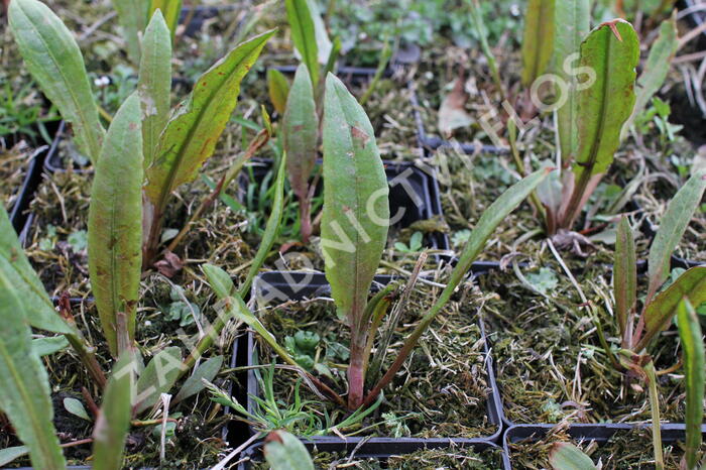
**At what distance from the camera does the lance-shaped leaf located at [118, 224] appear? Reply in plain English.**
The lance-shaped leaf located at [118, 224] sits about 0.32 m away.

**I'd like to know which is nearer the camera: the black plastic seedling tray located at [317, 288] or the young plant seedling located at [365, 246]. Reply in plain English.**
It's the young plant seedling.

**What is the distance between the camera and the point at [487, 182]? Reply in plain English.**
0.48 m from the camera.

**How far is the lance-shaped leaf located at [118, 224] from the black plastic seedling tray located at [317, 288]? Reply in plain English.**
About 0.10 m.

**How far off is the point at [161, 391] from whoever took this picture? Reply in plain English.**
The camera is 0.34 m from the point at [161, 391].

